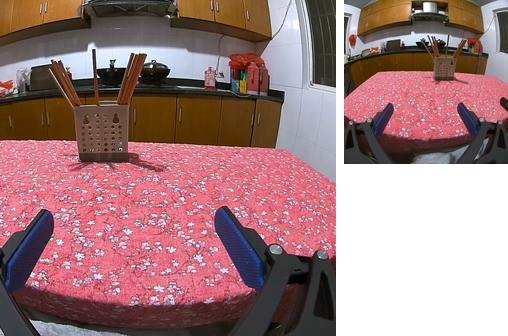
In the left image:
| the beige perforated utensil holder located at (102, 134) depth | 16.9 in |
| point (197, 130) depth value | 65.5 in |
| the red floral tablecloth located at (151, 201) observed depth | 12.9 in |
| point (274, 172) distance to camera | 19.0 in |
